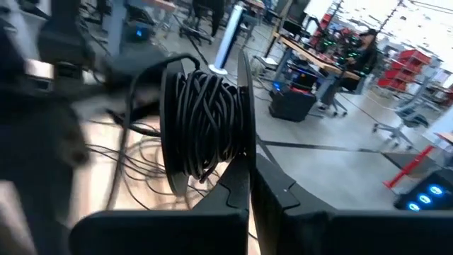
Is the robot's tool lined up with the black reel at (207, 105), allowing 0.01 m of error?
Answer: no
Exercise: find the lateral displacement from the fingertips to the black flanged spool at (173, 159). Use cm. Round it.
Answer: 3 left
